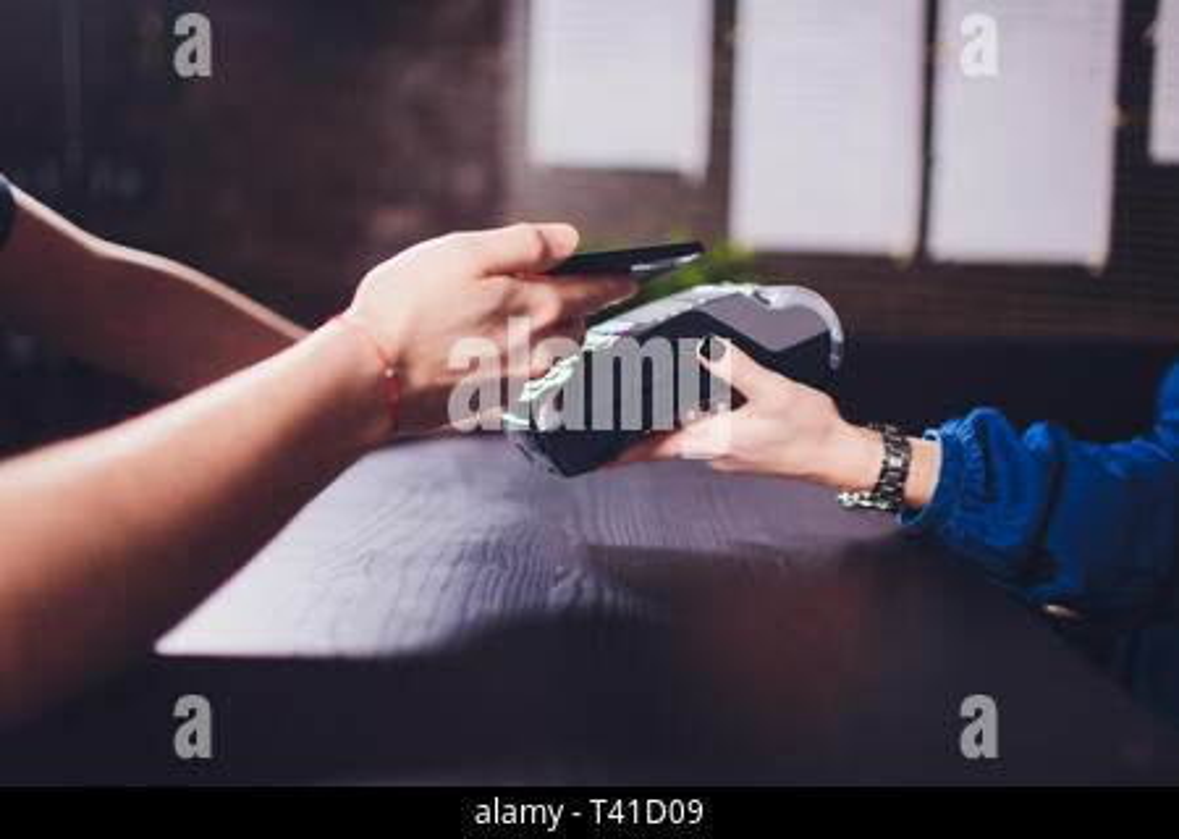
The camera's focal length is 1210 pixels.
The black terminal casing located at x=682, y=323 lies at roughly 62.2 cm from the camera.
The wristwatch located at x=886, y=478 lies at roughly 67.1 cm from the camera.
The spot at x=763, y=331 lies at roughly 64.9 cm from the camera.
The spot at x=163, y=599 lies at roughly 45.8 cm from the camera.
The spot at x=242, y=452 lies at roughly 47.9 cm from the camera.
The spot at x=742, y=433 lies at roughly 65.2 cm from the camera.
